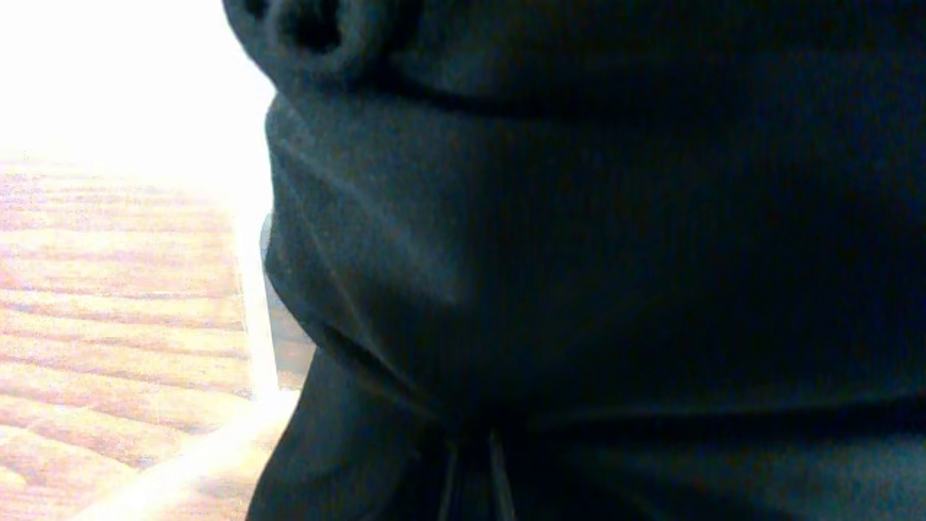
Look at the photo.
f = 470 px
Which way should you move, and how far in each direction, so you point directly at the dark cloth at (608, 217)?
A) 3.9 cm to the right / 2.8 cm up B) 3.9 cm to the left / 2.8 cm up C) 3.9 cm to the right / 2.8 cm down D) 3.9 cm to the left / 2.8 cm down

A

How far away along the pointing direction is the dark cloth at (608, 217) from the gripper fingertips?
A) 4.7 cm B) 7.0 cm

A

